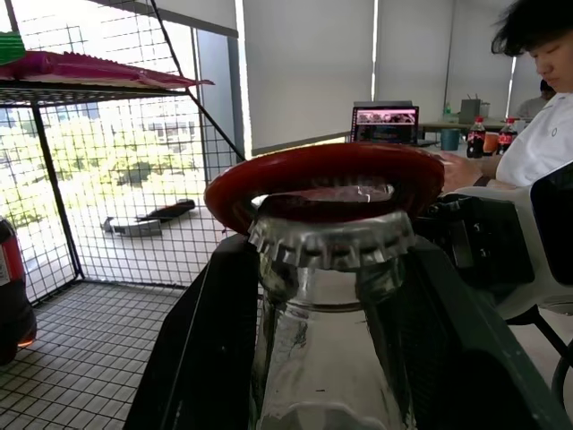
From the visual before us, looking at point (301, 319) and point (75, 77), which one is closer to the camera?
point (301, 319)

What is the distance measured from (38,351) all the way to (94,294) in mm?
98

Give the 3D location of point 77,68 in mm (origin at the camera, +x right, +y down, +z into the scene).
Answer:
(-106, -73, 173)

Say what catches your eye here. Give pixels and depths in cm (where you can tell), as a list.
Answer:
- crown cap (333,240)
- red bottle opener (322,175): 6.2 cm

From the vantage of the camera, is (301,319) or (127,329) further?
(127,329)

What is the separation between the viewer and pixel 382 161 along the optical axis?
0.063 m

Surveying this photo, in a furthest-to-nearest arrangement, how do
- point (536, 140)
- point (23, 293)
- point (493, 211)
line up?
point (536, 140), point (23, 293), point (493, 211)

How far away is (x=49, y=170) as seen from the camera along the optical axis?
0.402 m

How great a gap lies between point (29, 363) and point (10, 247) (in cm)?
9.7

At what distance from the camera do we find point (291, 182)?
6.3 centimetres

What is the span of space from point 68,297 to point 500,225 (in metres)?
0.417

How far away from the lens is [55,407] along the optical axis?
0.783ft

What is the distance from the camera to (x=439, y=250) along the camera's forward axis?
75 millimetres

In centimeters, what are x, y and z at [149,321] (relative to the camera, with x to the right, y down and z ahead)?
(-13.4, 10.1, 33.3)

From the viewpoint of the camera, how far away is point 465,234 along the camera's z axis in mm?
141

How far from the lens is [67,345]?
0.303 m

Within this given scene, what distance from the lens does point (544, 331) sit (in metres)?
0.194
